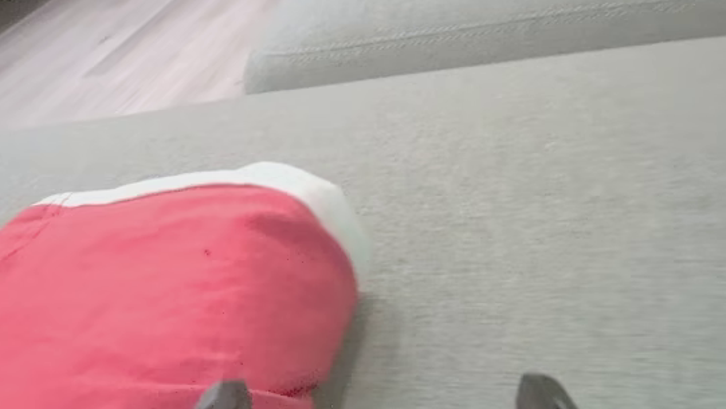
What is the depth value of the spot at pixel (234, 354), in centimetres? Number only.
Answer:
16.9
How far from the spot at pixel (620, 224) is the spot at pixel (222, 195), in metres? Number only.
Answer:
0.140
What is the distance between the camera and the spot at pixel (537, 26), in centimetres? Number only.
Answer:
56.3
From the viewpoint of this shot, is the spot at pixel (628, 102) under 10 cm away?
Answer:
no
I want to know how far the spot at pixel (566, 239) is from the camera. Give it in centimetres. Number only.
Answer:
24.0
